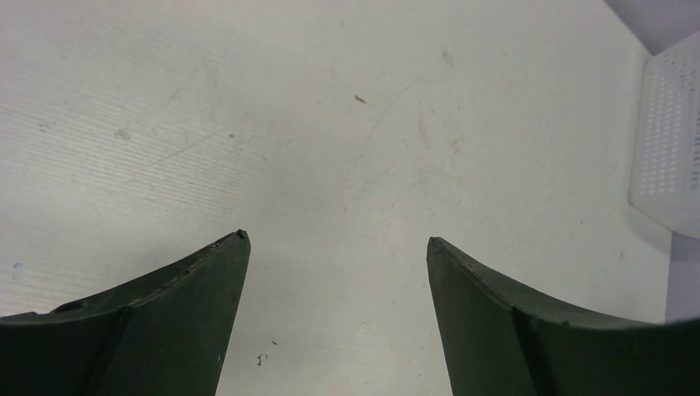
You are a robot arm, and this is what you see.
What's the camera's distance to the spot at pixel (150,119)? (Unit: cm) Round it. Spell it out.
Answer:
twenty-five centimetres
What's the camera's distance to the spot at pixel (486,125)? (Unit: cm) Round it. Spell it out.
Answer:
forty-two centimetres
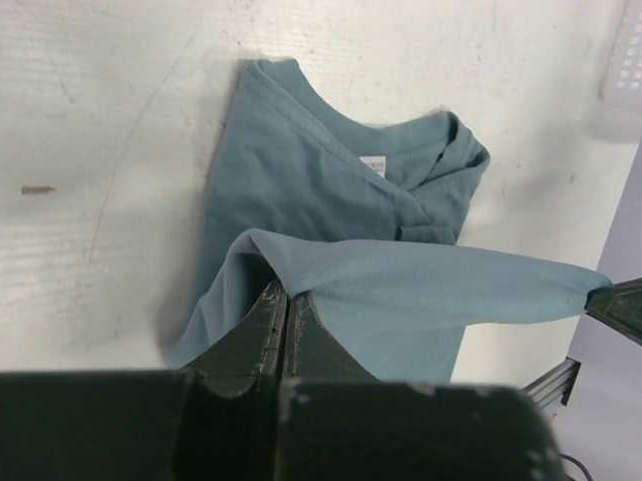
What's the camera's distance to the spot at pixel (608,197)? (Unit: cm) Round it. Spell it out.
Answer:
sixty-one centimetres
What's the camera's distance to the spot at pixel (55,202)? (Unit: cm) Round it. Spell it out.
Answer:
eighteen centimetres
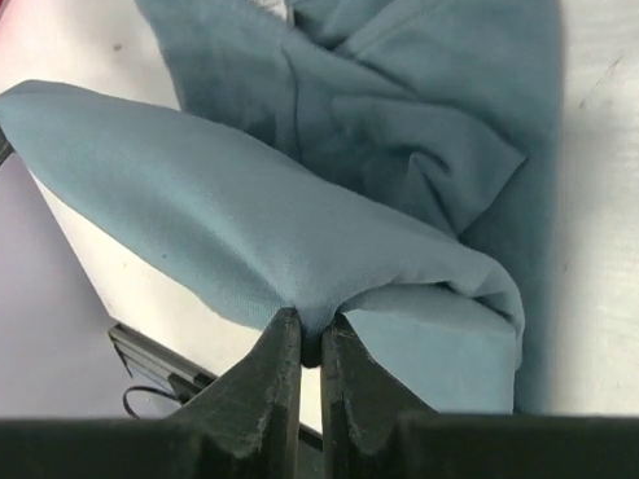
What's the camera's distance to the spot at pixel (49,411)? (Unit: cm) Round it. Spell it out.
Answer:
eighty-two centimetres
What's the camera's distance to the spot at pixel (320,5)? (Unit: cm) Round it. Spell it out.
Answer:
twenty-four centimetres
